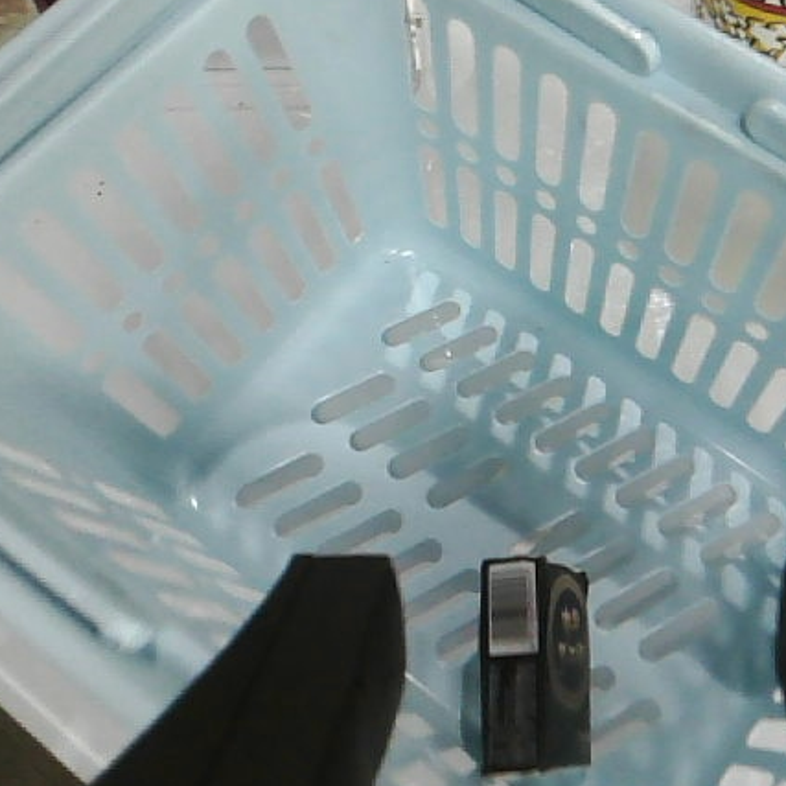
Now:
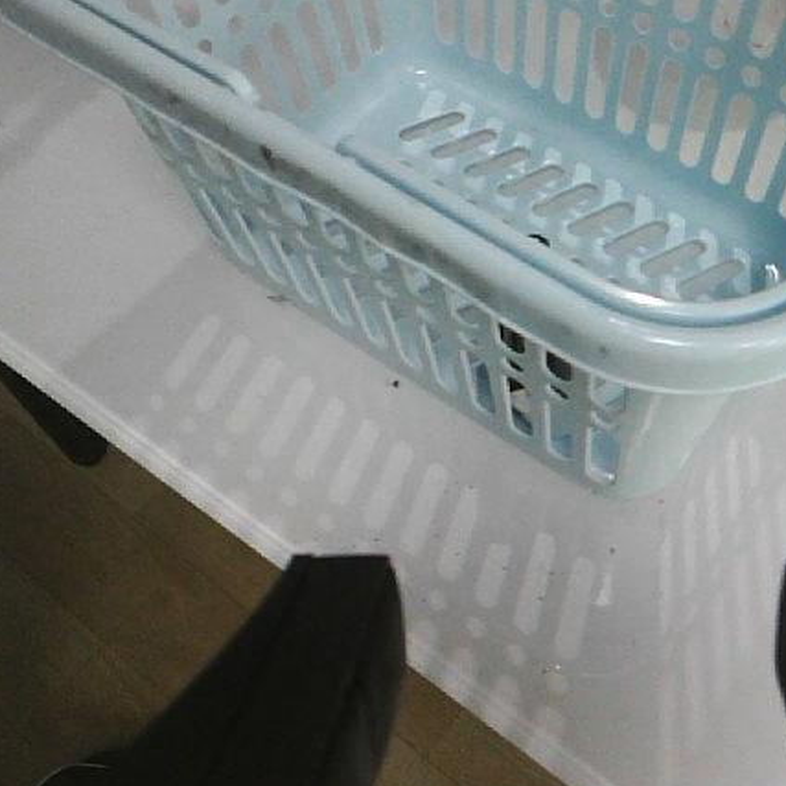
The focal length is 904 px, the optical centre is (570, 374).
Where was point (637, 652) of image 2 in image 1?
out of view
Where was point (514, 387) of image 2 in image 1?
[503, 767]
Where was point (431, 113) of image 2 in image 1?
[421, 304]
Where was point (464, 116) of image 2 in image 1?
[460, 308]
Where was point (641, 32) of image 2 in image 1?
[667, 282]
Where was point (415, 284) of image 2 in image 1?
hidden
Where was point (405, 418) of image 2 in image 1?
hidden
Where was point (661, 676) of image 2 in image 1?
out of view
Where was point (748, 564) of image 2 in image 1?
out of view
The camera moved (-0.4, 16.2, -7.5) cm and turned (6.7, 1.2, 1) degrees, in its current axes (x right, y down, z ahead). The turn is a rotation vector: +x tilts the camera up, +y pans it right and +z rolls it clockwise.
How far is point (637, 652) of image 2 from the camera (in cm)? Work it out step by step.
Same point in image 1: out of view, so can't triangulate
Depth ≈ 36.8 cm
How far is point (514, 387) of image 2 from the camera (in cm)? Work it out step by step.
Same point in image 1: (503, 767)
Lens distortion: small
Without the rotation = (503, 767) rotated by (-6.7, -1.2, -1) degrees = (487, 902)
Shift in y = 902 − 387 = 515 px
Pixels from centre = 902 − 374 = 528 px
Depth = (focal length × move down − pixels from centre × move ahead) / shift = (904 × 16.2 − 528 × (-7.5)) / 515 = (14644.8 − (-3960)) / 515 = 18604.8 / 515 = 36.1 cm
